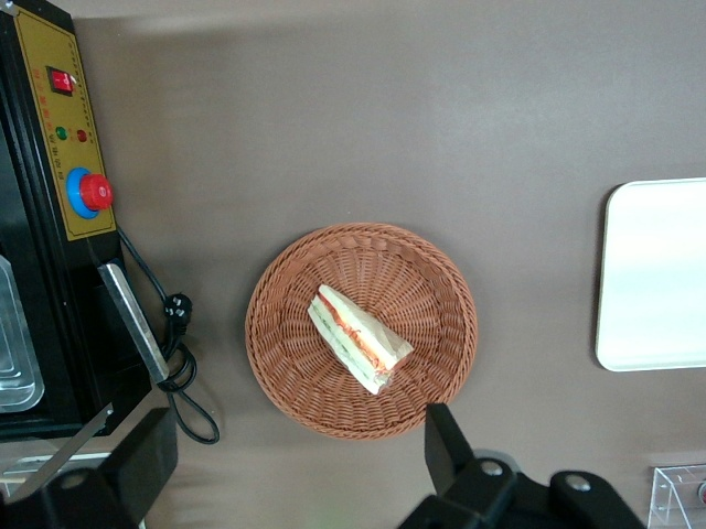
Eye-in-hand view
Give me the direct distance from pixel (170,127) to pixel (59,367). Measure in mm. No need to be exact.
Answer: 307 millimetres
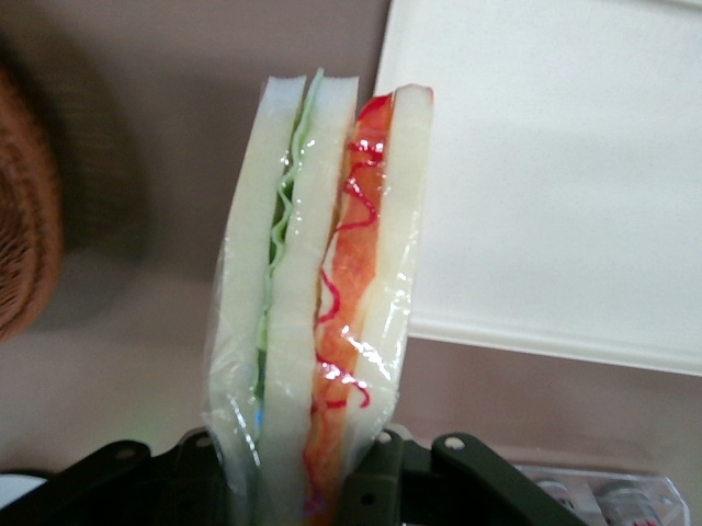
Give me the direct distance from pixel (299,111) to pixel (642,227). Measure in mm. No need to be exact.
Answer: 309 millimetres
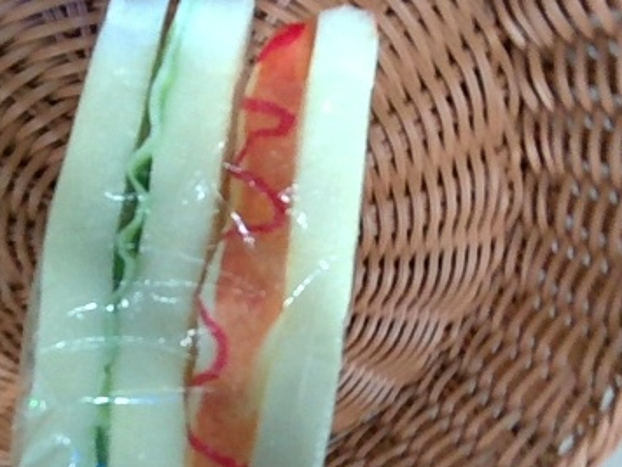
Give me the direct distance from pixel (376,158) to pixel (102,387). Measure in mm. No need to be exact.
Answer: 108 millimetres
